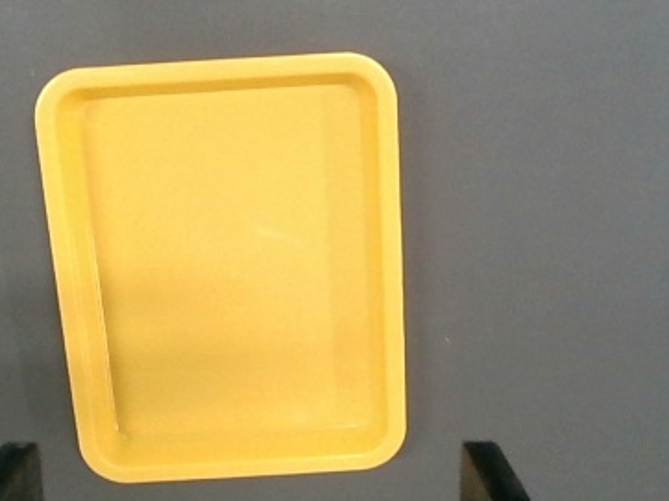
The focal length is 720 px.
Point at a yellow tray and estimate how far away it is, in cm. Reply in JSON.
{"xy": [226, 268], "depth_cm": 57.8}
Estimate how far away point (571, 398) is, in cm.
60.3
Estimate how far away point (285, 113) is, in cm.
55.3
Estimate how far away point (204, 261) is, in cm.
57.7
